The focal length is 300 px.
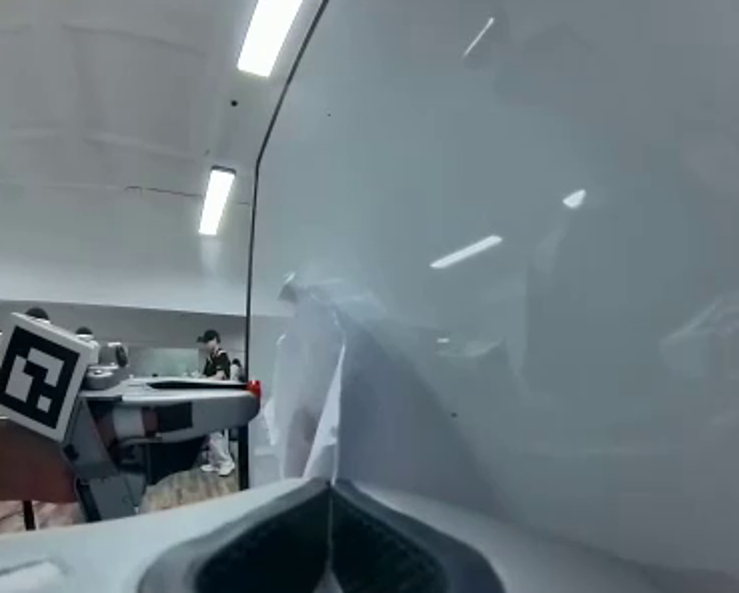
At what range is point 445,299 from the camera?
0.403 feet

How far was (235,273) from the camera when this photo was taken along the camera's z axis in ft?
14.436

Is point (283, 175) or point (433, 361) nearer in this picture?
point (433, 361)

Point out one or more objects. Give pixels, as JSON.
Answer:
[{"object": "paper", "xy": [307, 371]}]

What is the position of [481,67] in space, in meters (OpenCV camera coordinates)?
(0.050, -0.099, 0.113)

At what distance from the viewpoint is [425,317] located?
13.7 centimetres

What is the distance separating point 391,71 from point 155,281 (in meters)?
4.814

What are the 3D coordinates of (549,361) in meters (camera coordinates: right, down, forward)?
(0.053, 0.018, 0.081)

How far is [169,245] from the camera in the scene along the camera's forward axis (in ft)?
12.877

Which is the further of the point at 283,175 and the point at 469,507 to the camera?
the point at 283,175

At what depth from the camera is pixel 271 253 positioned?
44.2 cm

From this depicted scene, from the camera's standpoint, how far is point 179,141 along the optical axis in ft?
9.242

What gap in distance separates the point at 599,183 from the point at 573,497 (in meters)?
0.086

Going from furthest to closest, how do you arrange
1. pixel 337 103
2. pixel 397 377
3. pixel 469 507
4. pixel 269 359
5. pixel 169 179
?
pixel 169 179
pixel 269 359
pixel 337 103
pixel 397 377
pixel 469 507

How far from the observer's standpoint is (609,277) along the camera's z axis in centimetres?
7.0

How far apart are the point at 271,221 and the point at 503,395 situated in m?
0.457

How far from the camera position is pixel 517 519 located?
3.67 inches

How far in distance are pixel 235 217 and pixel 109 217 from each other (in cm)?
192.1
